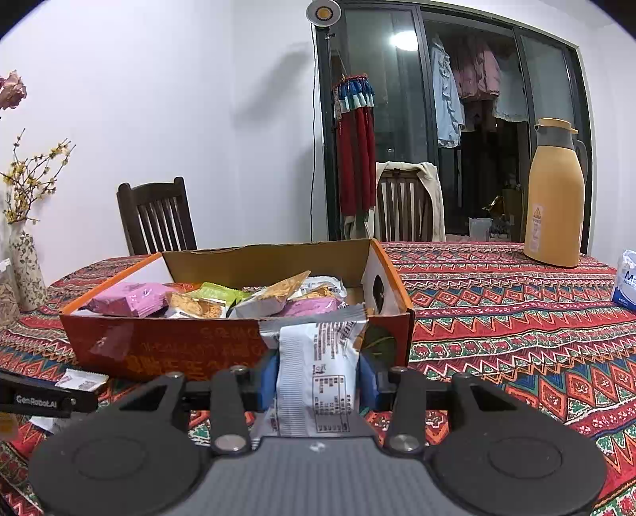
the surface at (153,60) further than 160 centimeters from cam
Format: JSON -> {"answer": false}
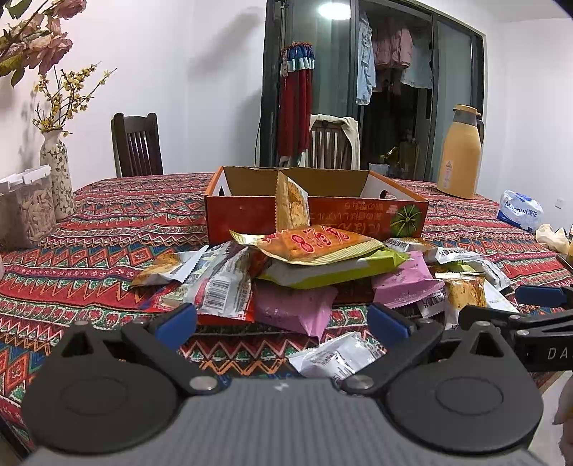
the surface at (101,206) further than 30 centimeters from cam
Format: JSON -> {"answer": true}
